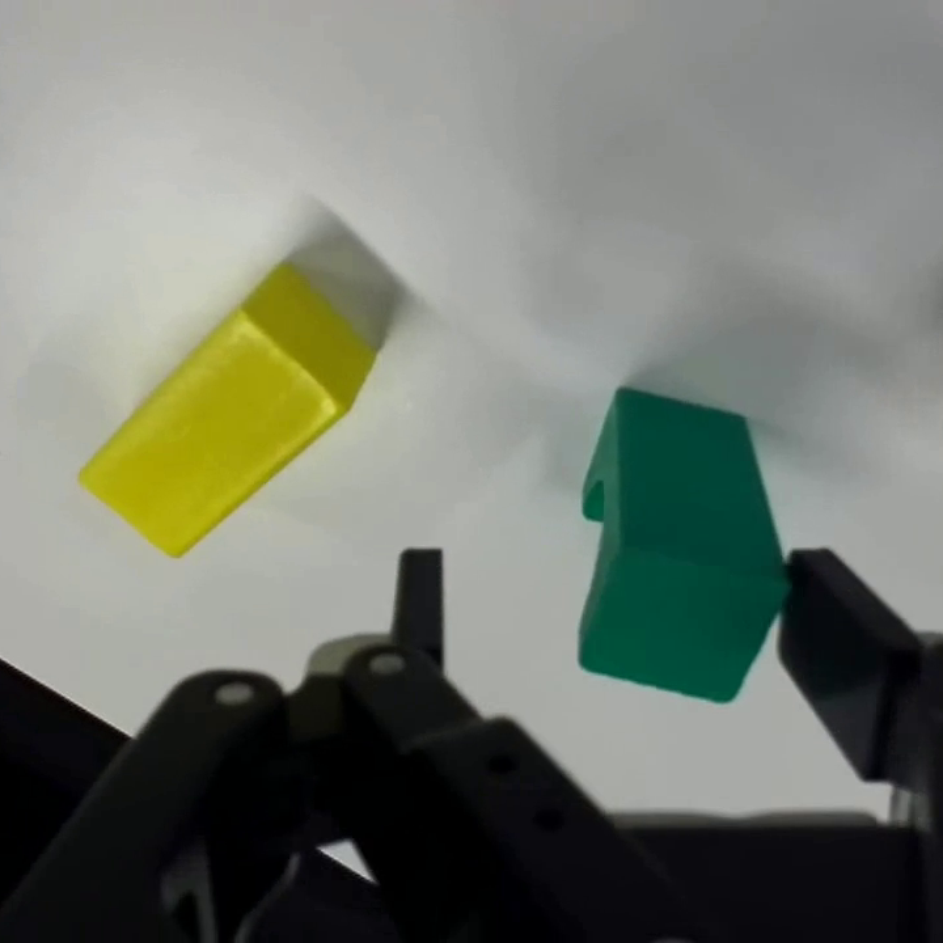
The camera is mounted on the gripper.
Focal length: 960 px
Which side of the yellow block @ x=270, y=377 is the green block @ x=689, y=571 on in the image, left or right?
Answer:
Right
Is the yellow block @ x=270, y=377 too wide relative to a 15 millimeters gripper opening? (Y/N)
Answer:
Y
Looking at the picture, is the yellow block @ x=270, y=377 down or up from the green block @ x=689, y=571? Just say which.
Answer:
Up
